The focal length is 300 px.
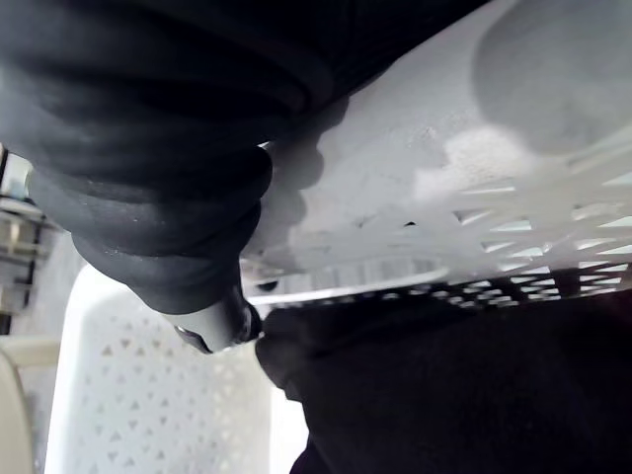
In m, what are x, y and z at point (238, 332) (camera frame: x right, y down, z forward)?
(-0.022, 0.026, 0.095)

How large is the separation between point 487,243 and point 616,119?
1.85 inches

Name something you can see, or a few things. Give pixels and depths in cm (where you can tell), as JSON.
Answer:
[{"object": "perforated basket wall", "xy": [148, 394], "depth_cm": 18.9}, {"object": "black garment", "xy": [444, 394]}]

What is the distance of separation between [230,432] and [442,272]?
0.206 meters

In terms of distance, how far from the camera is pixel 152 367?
7.54 inches

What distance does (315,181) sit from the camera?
0.244ft

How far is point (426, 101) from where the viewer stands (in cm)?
6.1

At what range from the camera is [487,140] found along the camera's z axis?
0.066 m

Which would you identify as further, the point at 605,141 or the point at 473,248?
the point at 473,248

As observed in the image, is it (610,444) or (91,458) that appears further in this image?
(91,458)

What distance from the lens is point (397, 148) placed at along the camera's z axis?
68 mm

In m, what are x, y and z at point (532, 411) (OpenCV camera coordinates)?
(0.092, 0.066, 0.119)

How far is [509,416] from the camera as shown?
0.121 m

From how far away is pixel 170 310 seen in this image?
7.7 centimetres

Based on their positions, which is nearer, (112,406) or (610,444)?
(610,444)

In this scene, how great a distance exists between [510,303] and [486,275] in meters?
0.036

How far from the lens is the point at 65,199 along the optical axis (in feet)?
0.170

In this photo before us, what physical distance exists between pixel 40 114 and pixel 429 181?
7.3 centimetres
